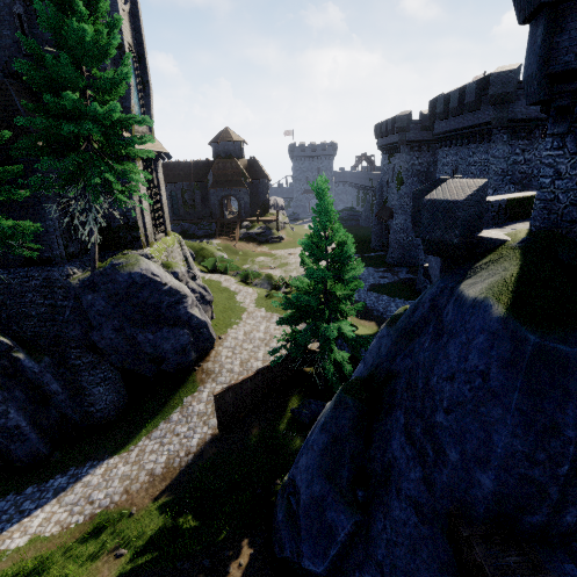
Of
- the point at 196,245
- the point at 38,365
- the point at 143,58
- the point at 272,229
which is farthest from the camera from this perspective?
the point at 272,229

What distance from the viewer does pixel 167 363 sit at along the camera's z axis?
19.7 meters

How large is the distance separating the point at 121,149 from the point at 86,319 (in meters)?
8.15

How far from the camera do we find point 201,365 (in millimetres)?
20873

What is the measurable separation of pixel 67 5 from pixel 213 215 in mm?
46824

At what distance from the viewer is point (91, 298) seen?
17047 mm

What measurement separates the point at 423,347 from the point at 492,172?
2028cm

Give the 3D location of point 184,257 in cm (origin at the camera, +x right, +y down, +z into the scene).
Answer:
(-782, -236, 2812)

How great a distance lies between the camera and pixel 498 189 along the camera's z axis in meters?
24.8

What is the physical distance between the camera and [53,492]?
1576cm

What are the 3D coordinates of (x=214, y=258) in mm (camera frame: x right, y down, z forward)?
(-7463, -3051, 37717)

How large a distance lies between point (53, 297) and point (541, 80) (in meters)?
21.4

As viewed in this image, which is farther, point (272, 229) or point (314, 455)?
point (272, 229)

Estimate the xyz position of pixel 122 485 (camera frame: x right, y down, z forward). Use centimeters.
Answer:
(-683, 814, 1543)

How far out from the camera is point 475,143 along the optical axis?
26666 millimetres

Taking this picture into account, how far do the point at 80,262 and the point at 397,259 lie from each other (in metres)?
35.4

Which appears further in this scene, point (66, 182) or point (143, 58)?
point (143, 58)

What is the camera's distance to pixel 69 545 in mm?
13493

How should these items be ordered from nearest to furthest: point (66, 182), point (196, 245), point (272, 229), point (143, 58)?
point (66, 182) → point (143, 58) → point (196, 245) → point (272, 229)

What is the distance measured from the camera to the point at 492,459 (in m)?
7.02

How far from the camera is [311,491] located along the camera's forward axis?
37.0 ft

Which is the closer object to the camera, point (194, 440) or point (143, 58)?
point (194, 440)

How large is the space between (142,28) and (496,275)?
25.0 m
